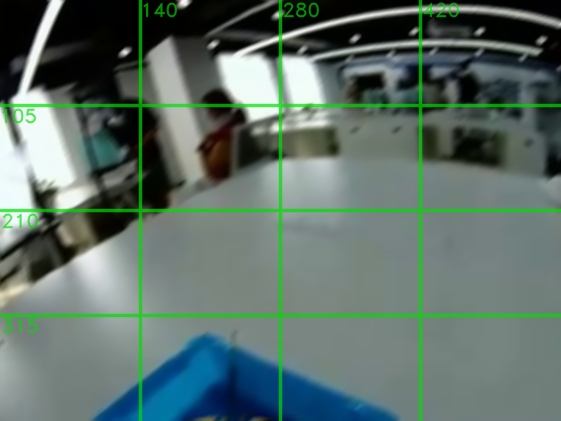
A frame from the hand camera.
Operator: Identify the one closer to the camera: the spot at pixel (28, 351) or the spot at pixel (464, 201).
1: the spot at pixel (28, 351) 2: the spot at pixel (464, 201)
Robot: 1: the spot at pixel (28, 351)
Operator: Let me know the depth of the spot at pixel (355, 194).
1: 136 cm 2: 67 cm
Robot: 2: 67 cm
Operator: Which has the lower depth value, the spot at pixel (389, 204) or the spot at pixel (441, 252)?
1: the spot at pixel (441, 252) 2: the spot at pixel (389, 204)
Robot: 1: the spot at pixel (441, 252)
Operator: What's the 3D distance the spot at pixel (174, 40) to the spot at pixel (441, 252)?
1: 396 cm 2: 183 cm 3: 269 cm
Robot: 1: 396 cm
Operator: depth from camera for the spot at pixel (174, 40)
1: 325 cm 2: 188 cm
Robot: 1: 325 cm
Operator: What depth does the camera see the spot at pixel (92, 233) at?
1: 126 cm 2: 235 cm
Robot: 2: 235 cm
